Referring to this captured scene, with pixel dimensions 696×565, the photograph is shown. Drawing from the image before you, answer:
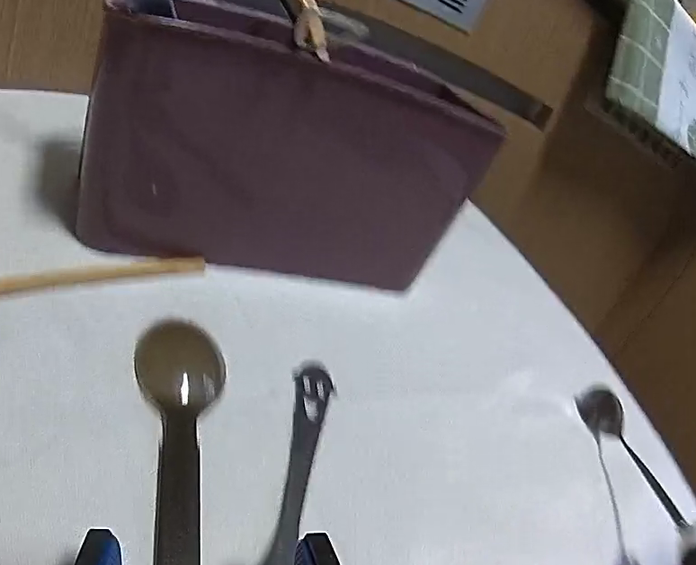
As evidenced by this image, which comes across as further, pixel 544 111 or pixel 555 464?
pixel 544 111

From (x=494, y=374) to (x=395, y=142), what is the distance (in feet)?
0.42

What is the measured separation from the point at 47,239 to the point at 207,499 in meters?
0.14

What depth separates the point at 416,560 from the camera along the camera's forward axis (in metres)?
0.17

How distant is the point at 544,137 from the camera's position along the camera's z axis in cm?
58.4

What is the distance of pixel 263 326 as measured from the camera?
0.740 ft

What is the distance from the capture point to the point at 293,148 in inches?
8.68

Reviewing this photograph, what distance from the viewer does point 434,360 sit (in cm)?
26.6

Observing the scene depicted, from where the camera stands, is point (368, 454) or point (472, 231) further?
point (472, 231)

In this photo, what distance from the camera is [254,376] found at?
0.656 ft

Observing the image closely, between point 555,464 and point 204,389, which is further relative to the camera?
point 555,464

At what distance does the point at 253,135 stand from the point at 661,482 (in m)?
0.30

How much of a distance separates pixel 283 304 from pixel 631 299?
826 mm

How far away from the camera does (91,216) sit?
210mm

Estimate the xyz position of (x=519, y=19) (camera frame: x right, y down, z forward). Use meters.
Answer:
(0.177, -0.256, 0.476)

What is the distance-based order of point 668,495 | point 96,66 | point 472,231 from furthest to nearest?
point 472,231 → point 668,495 → point 96,66

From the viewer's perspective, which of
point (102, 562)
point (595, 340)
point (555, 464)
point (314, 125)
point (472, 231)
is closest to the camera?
point (102, 562)

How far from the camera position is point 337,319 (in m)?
0.26

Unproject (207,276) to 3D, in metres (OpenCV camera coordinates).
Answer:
(-0.061, -0.003, 0.237)

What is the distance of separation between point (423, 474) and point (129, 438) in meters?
0.11

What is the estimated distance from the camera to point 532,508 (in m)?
0.21

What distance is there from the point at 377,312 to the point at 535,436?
100 millimetres

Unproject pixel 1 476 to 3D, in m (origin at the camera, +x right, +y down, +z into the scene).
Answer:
(-0.093, 0.050, 0.121)
